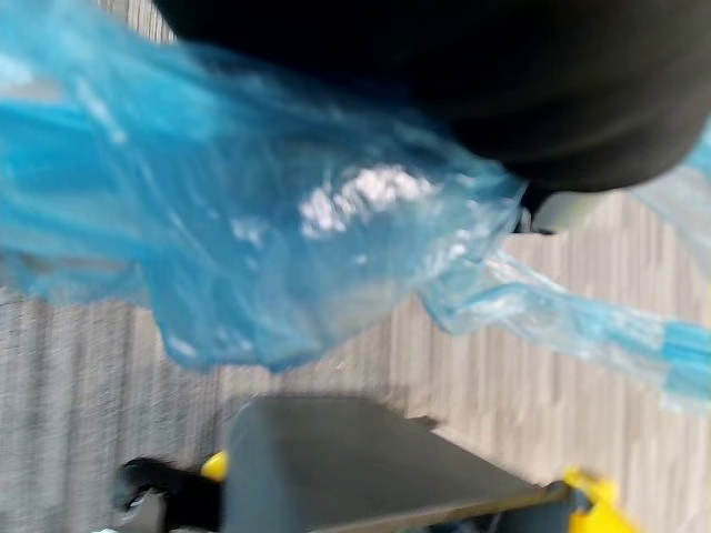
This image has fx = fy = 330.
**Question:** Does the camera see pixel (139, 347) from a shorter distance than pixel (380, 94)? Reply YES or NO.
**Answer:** NO

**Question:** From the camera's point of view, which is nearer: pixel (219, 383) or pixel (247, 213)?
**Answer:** pixel (247, 213)

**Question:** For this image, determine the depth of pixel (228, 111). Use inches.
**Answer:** 2.8 inches

